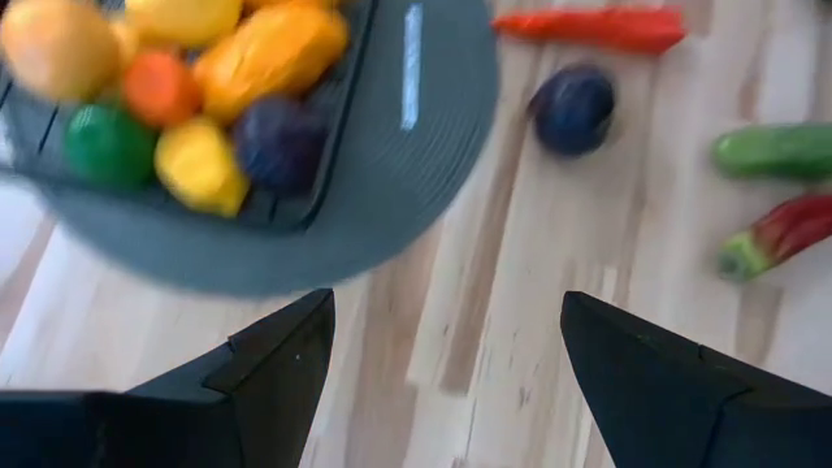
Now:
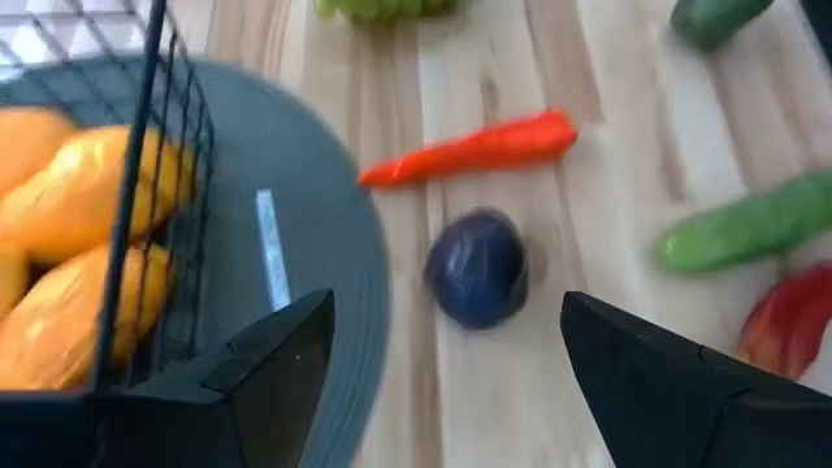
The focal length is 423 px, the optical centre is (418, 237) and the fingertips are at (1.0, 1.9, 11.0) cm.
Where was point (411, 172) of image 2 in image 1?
[539, 26]
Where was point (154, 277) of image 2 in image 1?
[337, 31]
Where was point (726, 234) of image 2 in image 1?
[773, 145]
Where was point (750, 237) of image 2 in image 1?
[791, 154]
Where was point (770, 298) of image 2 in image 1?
[786, 204]
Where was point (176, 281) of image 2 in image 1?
[350, 43]
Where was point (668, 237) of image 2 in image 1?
[726, 138]
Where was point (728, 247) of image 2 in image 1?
[770, 156]
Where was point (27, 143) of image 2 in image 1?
out of view
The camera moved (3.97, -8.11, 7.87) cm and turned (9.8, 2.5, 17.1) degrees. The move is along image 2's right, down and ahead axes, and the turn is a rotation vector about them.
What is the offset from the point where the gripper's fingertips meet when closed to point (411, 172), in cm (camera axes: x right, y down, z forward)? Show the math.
Match in image 1: (539, 26)
Lens distortion: small
Without the rotation = (539, 26) rotated by (-9.8, -2.5, -17.1) degrees = (460, 90)
Shift in y = 90 − 172 = -82 px
Pixels from centre = 90 − 237 = -147 px
Depth = (focal length × move down − pixels from centre × move ahead) / shift = (423 × (-8.11) − (-147) × 7.87) / (-82) = (-3430.53 − (-1156.89)) / (-82) = -2273.64 / (-82) = 27.7 cm
Right of the camera = (x − centre x) × depth / focal length = (411 − 418) × 27.7 / 423 = -0.5 cm
Down from the camera = (y − centre y) × depth / focal length = (172 − 237) × 27.7 / 423 = -4.3 cm
From the fingertips = (right, down, depth) − fingertips = (-0.5, -4.3, 27.7) − (1.0, 1.9, 11.0) = (-1.5, -6.2, 16.7) cm
Would the fingertips close on that exact spot? no
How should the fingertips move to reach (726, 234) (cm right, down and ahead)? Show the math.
Match in image 1: (773, 145)
Lens distortion: small
Without the rotation = (773, 145) rotated by (-9.8, -2.5, -17.1) degrees = (701, 130)
Shift in y = 130 − 234 = -104 px
Pixels from centre = 130 − 237 = -107 px
Depth = (focal length × move down − pixels from centre × move ahead) / shift = (423 × (-8.11) − (-107) × 7.87) / (-104) = (-3430.53 − (-842.09)) / (-104) = -2588.44 / (-104) = 24.9 cm
Right of the camera ≈ 18.4 cm
Down from the camera ≈ -0.2 cm
From the fingertips = (right, down, depth) − fingertips = (18.4, -0.2, 24.9) − (1.0, 1.9, 11.0) = (17.4, -2.1, 13.9) cm
Would the fingertips close on that exact spot? no
